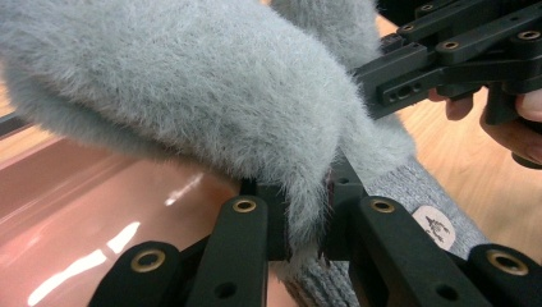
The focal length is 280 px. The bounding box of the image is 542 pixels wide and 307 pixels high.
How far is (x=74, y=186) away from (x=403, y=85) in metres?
0.274

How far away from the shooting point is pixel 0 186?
20.4 cm

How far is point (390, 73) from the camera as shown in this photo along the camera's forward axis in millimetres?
98

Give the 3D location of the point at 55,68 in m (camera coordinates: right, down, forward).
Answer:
(-0.066, -0.026, 0.084)

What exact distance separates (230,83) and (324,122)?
0.031 metres

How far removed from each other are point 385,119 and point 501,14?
7.3 cm

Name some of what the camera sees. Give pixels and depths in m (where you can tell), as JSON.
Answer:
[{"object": "fur", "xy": [192, 96], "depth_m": 0.079}, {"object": "small white label", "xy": [432, 227]}]

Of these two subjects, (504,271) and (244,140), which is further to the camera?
(244,140)

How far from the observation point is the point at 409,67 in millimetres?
106

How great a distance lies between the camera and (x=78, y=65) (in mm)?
80

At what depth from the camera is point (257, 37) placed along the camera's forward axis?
0.097 m

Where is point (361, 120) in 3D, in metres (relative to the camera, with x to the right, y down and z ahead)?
(0.034, -0.012, 0.103)

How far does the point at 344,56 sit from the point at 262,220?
10.1cm

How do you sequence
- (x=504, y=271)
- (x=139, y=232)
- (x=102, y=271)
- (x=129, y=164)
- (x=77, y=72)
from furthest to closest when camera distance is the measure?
1. (x=129, y=164)
2. (x=139, y=232)
3. (x=102, y=271)
4. (x=77, y=72)
5. (x=504, y=271)

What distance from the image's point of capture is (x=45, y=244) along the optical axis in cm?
21.9

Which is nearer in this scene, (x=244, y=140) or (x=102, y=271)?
(x=244, y=140)

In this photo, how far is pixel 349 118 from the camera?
3.88 inches

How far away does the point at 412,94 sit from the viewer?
0.107m
